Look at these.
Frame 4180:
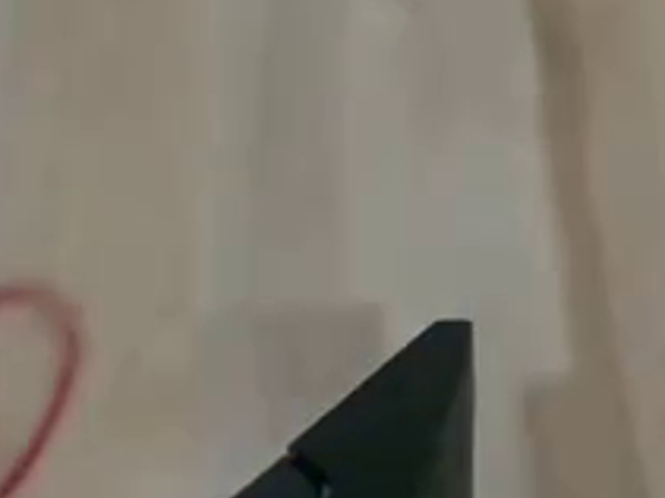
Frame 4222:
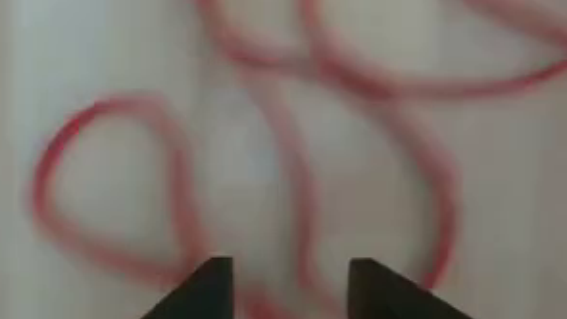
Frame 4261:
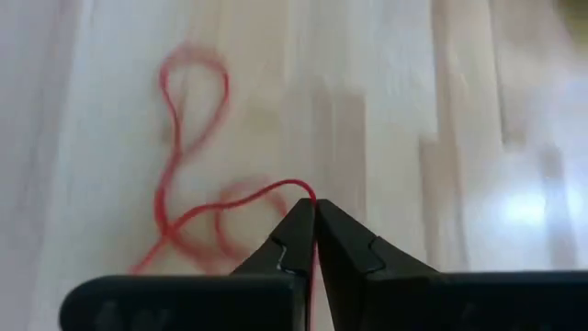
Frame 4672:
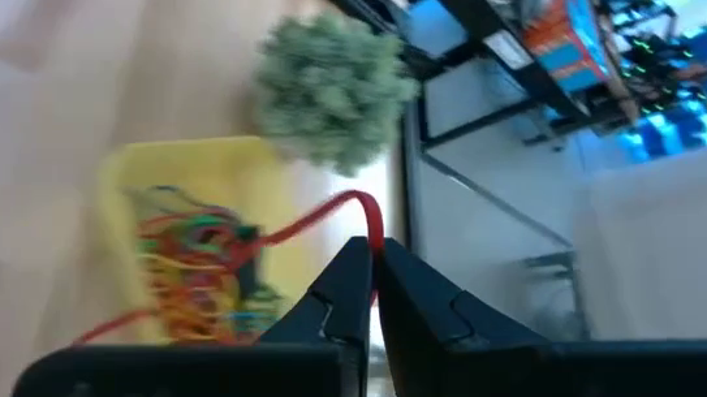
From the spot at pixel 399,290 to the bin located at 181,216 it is 276 mm.
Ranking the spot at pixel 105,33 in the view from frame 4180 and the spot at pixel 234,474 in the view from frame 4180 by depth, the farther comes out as the spot at pixel 105,33 in the view from frame 4180.
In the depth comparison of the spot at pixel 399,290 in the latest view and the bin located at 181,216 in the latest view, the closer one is the spot at pixel 399,290 in the latest view.
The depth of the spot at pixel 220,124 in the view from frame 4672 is 385 mm.
